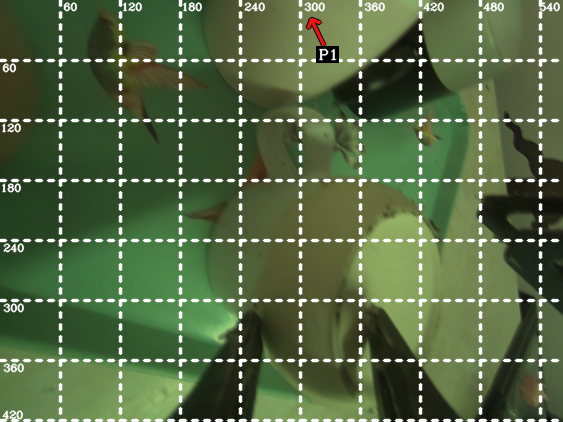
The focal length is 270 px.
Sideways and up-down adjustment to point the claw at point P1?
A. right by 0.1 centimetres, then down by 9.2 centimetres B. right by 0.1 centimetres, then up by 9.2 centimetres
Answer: B
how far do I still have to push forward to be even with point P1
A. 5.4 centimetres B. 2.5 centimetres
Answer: A
